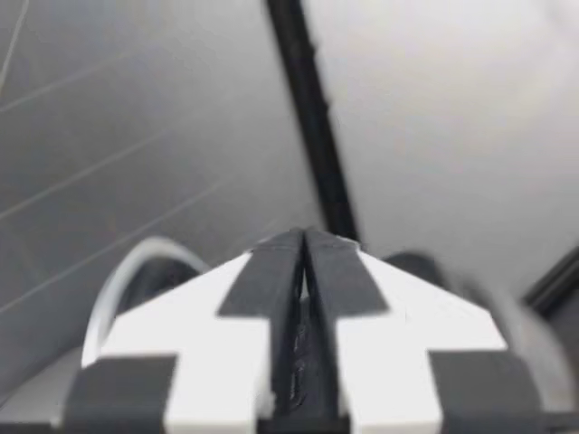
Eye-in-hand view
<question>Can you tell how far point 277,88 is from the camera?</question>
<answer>14.8 in</answer>
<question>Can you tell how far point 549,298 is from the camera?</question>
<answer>24.8 in</answer>
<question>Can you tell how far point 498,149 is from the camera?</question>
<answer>21.0 in</answer>
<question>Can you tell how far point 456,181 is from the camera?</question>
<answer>20.1 in</answer>
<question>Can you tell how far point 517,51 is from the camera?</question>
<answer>19.9 in</answer>
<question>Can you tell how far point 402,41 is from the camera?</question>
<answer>16.8 in</answer>
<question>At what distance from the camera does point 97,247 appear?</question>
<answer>13.6 in</answer>
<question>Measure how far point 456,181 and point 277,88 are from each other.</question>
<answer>8.2 in</answer>
